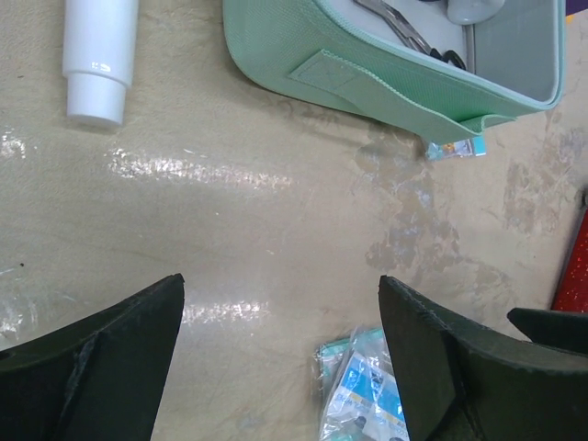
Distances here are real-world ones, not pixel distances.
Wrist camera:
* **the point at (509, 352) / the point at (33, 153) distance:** 21.9 cm
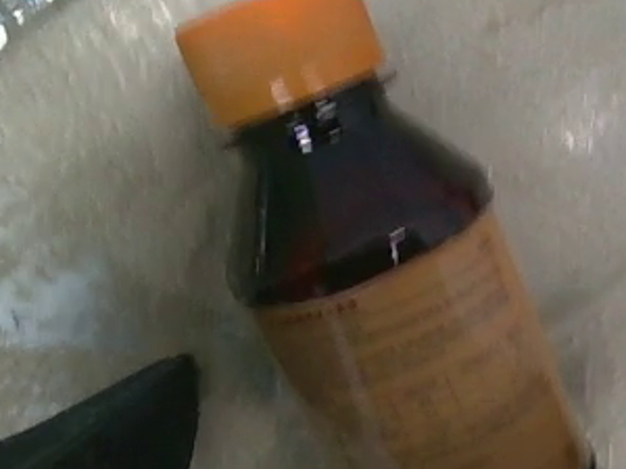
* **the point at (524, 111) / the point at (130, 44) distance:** 7.3 cm
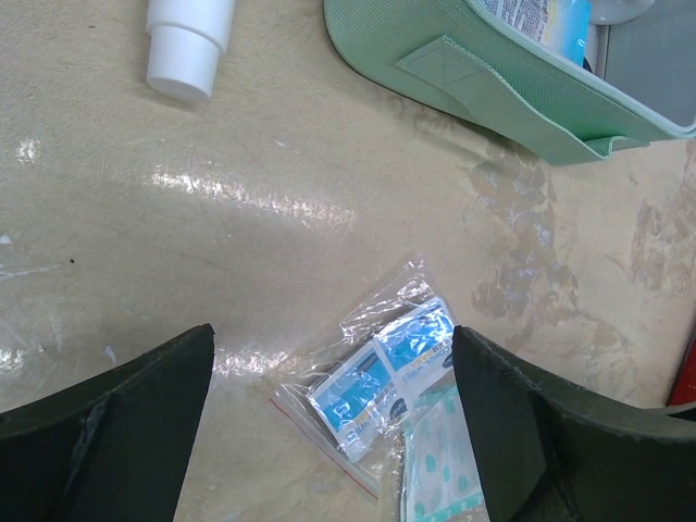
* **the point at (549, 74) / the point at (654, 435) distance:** 19.1 cm
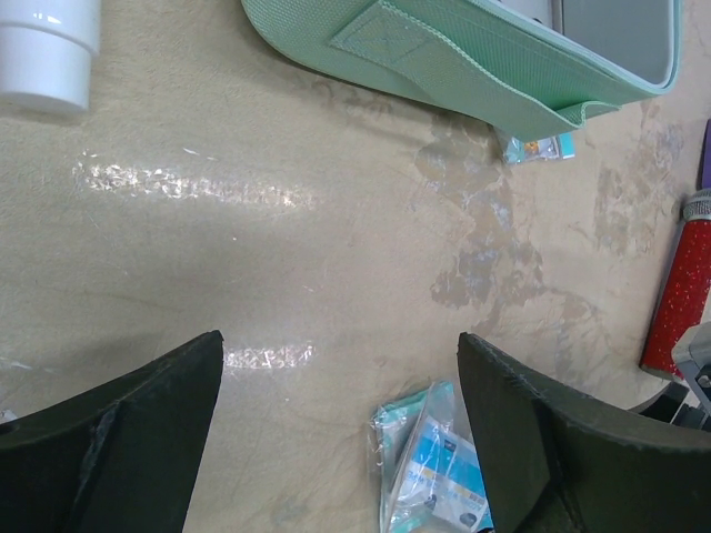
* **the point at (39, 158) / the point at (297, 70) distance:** 12.1 cm
